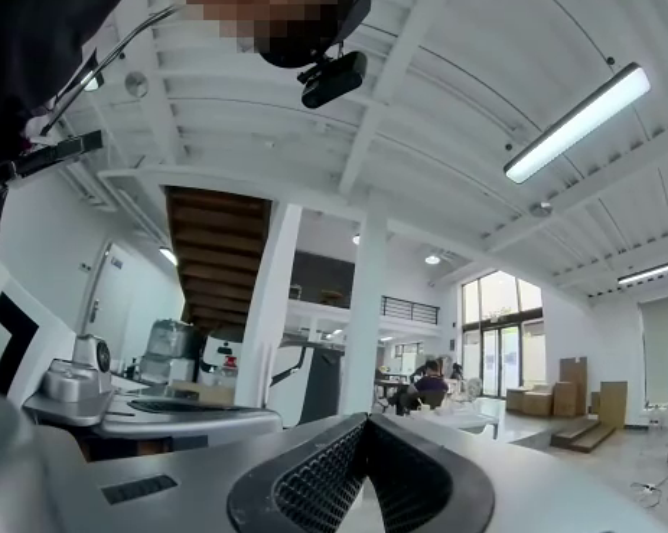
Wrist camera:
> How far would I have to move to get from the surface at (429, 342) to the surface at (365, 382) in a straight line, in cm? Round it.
Looks like 499 centimeters.
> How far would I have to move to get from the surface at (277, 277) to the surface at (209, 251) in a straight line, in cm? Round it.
Looks like 96 centimeters.
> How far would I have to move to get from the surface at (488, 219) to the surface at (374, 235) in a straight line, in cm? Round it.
Looks like 139 centimeters.
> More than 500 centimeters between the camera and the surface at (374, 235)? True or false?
False
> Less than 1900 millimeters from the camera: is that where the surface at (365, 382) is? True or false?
True
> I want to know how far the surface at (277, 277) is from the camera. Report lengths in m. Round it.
2.52 meters from the camera.
